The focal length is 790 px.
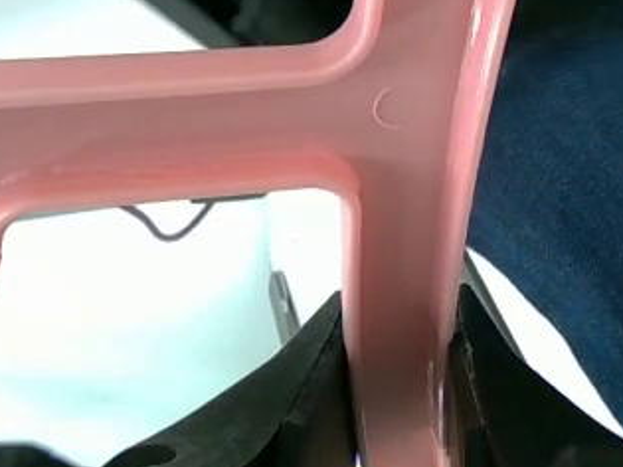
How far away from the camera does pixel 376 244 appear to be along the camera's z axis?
107mm

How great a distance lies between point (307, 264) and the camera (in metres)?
0.882

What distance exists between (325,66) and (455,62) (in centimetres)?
1.7

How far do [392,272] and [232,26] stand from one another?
71mm

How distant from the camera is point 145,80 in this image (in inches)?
3.60

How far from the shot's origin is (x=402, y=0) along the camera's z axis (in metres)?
0.093

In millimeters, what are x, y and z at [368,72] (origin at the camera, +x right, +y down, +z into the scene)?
(7, -20, 96)

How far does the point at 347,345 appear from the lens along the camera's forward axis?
112 millimetres

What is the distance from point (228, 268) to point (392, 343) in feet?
3.088

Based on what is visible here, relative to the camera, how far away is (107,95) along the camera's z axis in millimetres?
92

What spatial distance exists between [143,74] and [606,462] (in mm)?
73

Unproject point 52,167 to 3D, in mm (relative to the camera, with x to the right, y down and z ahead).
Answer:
(-31, -8, 100)

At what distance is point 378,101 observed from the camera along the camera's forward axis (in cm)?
9.8

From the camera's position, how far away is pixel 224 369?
3.611 feet

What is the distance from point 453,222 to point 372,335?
0.019 meters

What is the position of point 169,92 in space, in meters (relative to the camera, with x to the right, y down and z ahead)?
(-0.016, -0.016, 0.092)

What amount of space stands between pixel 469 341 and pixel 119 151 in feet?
0.172

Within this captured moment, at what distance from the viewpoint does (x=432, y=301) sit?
112 millimetres
